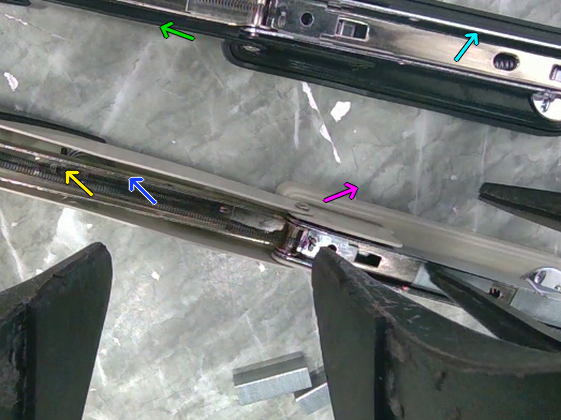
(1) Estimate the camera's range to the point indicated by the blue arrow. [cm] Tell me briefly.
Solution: Roughly 16.5 centimeters.
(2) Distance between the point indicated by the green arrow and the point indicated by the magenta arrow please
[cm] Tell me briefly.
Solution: 10.3 centimeters
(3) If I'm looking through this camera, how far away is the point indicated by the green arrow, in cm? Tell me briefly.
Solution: Maybe 16.8 centimeters.
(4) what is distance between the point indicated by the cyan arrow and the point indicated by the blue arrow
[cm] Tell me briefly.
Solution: Approximately 12.9 centimeters.
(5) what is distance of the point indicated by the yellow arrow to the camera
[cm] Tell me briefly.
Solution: Estimated at 16.1 centimeters.
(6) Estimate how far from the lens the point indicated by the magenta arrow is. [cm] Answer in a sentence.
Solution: The depth is 20.4 centimeters.
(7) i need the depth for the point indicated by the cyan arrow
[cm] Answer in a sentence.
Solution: I'd estimate 16.1 centimeters.
